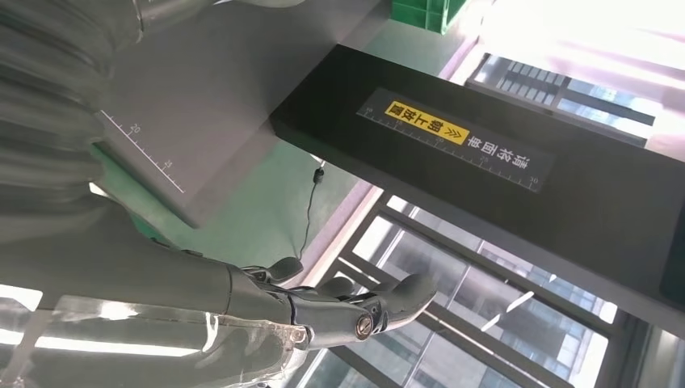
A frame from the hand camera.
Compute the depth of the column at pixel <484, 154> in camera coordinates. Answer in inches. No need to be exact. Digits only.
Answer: 12
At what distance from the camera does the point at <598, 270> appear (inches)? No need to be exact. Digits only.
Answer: 9
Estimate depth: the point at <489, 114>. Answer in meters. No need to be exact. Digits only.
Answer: 0.31
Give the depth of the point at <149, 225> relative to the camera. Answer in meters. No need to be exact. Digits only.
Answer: 0.31
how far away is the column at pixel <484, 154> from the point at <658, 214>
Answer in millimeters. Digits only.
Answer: 124
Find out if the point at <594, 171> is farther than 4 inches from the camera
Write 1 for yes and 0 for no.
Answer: 1
